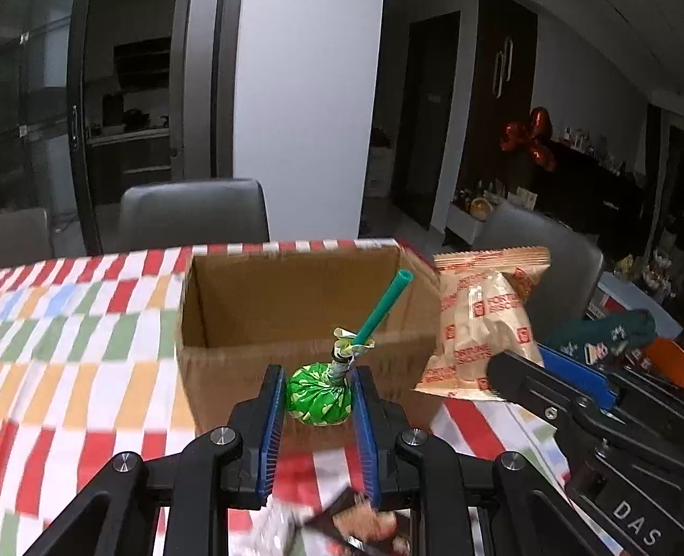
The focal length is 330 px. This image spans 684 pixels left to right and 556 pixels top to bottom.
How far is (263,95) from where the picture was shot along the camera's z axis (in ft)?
3.87

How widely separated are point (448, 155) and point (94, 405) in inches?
113.80

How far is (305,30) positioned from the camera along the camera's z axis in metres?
1.07

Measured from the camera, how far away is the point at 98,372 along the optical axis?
0.33 m

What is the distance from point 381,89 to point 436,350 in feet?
12.41

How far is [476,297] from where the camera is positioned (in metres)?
0.15

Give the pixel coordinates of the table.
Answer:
(28, 399)

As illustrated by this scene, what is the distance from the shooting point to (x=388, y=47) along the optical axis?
298.2 cm

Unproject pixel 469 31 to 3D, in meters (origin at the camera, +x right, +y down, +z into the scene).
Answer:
(1.074, -2.000, 1.970)

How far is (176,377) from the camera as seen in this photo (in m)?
0.35

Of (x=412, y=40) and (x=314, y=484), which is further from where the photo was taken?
(x=412, y=40)

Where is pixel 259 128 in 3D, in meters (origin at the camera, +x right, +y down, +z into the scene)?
(-0.335, -0.630, 1.246)

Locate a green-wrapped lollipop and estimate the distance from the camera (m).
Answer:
(320, 395), 0.113 m

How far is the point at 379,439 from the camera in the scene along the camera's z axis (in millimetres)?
82

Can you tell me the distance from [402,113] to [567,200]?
1983 millimetres

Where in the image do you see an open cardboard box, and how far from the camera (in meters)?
(269, 298), 0.348 meters

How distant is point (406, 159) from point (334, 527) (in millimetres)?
3586

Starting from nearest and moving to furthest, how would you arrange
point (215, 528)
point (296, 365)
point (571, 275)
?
1. point (215, 528)
2. point (296, 365)
3. point (571, 275)

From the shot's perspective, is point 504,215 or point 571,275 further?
point 504,215

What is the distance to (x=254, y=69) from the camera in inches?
43.51
